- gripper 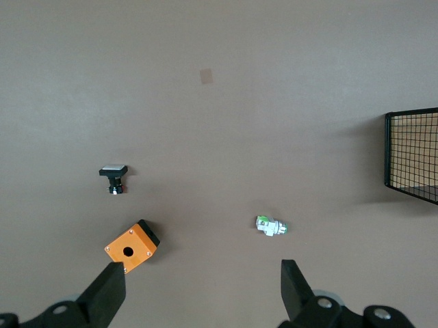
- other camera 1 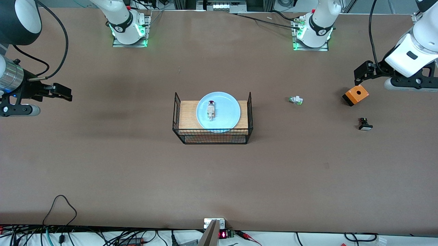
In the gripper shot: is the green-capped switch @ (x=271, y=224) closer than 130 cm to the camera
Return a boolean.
True

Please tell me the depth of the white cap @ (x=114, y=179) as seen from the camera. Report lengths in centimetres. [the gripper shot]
56

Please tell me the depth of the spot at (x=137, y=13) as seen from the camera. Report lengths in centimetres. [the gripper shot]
54

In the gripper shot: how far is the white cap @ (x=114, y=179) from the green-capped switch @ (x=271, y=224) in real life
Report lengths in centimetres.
35

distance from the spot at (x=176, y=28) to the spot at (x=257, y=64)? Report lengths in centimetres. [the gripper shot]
18

